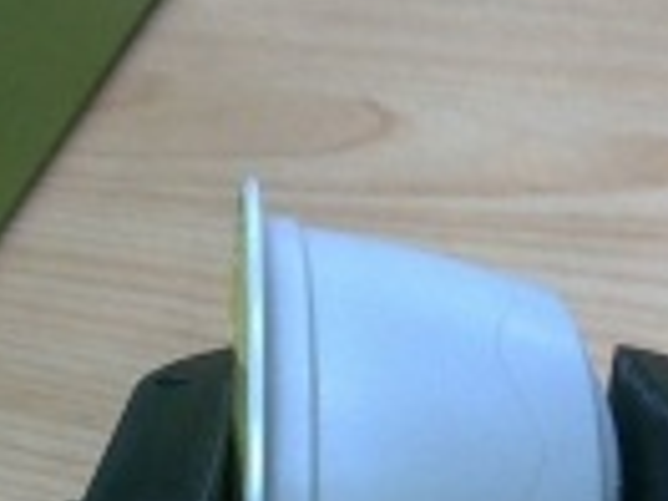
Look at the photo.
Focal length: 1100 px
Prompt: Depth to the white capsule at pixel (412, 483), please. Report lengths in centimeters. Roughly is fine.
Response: 8

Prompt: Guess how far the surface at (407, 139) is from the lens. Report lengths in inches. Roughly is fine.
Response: 7

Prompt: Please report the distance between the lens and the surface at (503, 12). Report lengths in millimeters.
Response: 196

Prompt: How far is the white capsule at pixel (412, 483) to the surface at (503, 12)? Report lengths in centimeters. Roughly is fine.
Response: 13

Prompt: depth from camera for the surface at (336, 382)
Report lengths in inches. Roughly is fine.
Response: 3

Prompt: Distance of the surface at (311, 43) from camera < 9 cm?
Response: No

